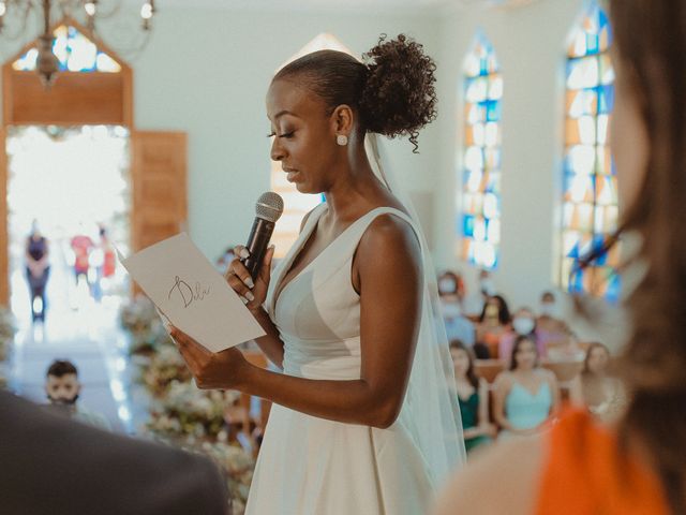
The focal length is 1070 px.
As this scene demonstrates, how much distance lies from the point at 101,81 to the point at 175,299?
45.5 feet

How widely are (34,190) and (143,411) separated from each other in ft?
46.6

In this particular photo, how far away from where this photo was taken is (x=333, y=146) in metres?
2.32

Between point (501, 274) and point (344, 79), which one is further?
point (501, 274)

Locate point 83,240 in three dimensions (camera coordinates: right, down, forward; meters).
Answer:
(-4.49, -0.29, 18.44)

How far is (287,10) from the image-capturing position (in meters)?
16.0

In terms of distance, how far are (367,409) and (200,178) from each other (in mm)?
13952

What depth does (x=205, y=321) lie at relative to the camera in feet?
7.01

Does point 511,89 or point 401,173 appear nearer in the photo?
point 511,89

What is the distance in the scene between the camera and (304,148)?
2303 mm

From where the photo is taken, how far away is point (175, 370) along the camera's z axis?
7379mm

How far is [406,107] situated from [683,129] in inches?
66.9

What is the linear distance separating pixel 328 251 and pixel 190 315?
374 mm

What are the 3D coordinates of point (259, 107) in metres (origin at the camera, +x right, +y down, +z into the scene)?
(-1.24, -2.24, 15.96)

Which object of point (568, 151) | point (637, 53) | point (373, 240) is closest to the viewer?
point (637, 53)

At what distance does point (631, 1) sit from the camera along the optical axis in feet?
2.33

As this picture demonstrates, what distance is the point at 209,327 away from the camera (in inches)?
83.8

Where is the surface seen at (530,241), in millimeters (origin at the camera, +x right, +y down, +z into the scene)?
(2379, -198, 13562)

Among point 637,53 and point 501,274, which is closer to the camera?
point 637,53

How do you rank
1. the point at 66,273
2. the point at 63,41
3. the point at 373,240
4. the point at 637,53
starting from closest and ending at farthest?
the point at 637,53 → the point at 373,240 → the point at 63,41 → the point at 66,273

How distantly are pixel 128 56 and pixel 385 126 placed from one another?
1378 centimetres

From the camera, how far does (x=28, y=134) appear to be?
22.9 metres

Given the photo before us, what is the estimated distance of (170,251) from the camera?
219cm
